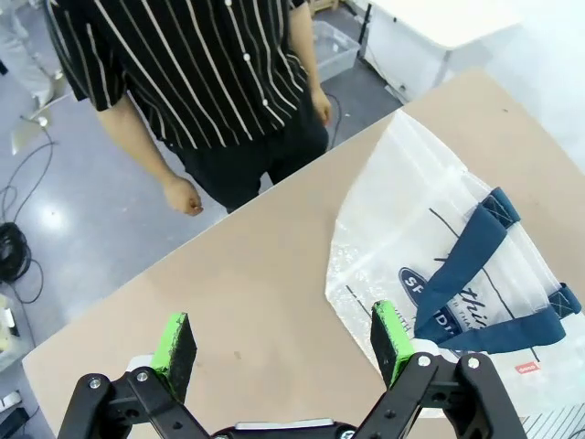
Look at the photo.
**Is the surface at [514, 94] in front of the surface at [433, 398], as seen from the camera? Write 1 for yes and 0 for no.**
0

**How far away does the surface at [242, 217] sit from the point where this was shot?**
524 mm

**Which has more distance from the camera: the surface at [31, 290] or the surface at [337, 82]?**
The surface at [337, 82]

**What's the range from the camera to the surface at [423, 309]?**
387 mm

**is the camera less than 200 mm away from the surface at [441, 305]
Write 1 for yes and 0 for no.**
0

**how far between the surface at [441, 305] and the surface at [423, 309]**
36 mm

